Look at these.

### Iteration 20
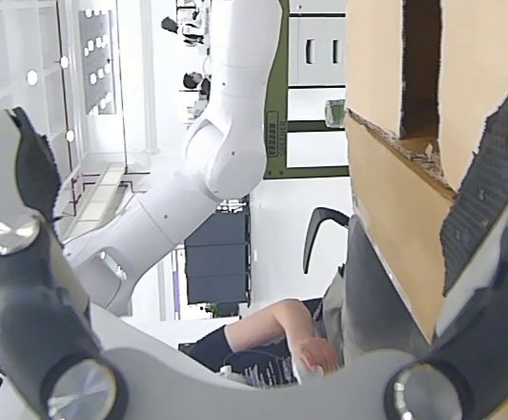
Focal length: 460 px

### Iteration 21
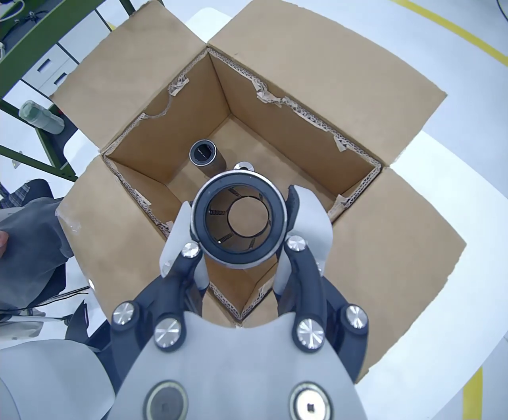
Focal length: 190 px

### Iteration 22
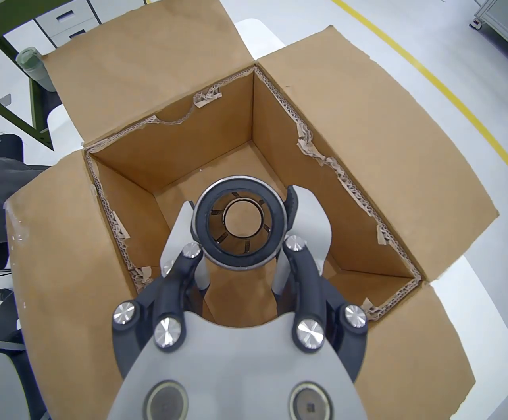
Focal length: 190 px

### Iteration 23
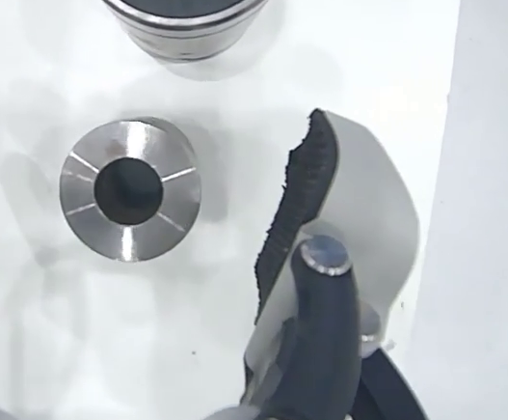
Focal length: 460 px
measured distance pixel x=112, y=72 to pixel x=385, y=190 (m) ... 0.1
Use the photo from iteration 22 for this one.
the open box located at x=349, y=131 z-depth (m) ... 0.2
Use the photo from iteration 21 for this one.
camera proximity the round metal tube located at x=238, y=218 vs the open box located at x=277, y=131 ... open box
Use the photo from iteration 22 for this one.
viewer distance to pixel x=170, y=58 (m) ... 0.2
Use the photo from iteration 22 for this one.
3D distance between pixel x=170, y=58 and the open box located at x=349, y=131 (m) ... 0.2
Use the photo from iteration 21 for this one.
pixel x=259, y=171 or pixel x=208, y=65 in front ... pixel x=208, y=65
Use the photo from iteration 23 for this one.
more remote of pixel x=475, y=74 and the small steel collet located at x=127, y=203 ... pixel x=475, y=74
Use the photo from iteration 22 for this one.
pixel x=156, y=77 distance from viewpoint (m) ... 0.2
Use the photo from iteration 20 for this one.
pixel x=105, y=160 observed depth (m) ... 7.2
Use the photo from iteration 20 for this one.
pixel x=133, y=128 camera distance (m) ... 7.0
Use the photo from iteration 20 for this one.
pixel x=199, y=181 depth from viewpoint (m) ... 0.7
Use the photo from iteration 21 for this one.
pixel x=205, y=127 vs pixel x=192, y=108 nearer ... pixel x=192, y=108
